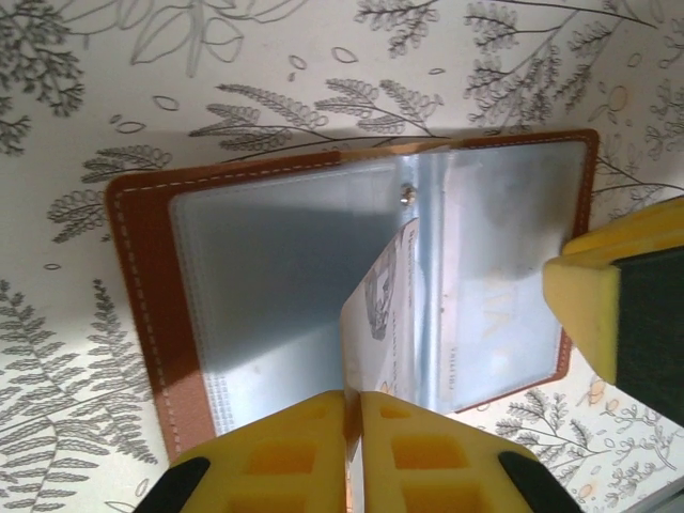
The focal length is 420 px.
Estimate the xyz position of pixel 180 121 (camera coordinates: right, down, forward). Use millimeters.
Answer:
(-41, -34, 103)

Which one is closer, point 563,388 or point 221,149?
point 221,149

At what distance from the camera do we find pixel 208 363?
0.120m

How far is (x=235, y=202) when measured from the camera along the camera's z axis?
11.0cm

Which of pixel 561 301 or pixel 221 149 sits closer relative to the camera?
pixel 221 149

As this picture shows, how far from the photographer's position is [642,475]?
0.243 metres

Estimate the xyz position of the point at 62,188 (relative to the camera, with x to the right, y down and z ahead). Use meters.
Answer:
(-0.067, -0.016, 0.098)

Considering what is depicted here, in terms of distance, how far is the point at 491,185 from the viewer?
136mm

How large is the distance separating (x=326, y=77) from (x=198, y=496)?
100 mm

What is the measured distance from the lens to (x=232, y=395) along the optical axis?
0.411 ft

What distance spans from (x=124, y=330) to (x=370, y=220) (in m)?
0.075

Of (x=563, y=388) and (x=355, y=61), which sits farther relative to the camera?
(x=563, y=388)

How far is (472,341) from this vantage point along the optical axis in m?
0.153

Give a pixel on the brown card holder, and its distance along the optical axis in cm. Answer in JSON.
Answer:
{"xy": [140, 288], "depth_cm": 10.8}

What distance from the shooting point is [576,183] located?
6.03 inches

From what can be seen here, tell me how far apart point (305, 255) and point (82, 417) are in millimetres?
77

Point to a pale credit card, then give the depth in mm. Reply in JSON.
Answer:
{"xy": [376, 321], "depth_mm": 108}

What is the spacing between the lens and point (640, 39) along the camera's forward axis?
0.146 m

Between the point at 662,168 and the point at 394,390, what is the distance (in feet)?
0.476
